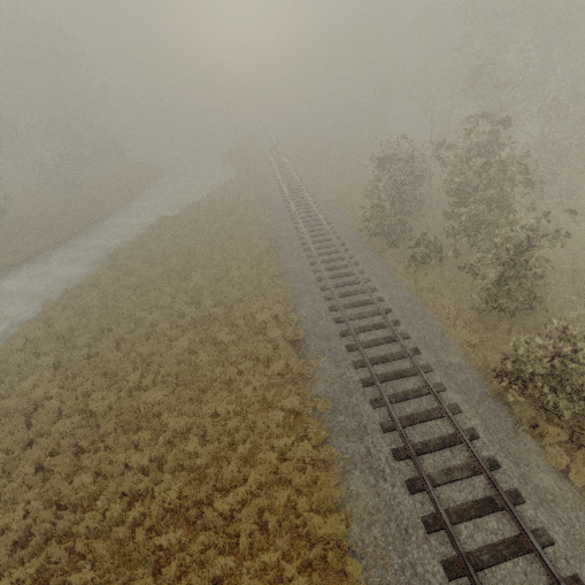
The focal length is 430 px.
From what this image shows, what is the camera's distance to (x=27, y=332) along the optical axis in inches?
849

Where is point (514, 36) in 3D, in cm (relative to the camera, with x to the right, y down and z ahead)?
(1483, -1708, 2540)

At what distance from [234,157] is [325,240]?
31437 millimetres

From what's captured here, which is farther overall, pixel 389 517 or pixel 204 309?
pixel 204 309

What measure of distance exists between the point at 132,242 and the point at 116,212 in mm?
10443

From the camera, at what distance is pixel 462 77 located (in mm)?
26815

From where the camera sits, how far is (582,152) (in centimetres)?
2551

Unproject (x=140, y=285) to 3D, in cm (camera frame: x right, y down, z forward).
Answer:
(-794, -56, 2395)

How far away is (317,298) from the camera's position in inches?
790

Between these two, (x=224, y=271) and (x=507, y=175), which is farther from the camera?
(x=224, y=271)

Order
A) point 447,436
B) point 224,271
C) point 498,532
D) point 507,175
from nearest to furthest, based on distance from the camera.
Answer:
point 498,532 → point 447,436 → point 507,175 → point 224,271

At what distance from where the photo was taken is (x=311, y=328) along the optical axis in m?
18.2

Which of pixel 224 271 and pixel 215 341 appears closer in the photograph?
pixel 215 341

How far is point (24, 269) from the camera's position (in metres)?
30.0

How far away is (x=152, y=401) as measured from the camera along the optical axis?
1588cm

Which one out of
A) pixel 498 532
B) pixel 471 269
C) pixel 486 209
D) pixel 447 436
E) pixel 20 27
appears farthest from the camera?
pixel 20 27

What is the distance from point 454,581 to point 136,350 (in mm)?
14229

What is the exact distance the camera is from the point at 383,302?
18900mm

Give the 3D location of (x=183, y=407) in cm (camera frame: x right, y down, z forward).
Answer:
(-349, 365, 1521)

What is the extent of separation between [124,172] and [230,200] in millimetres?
22327
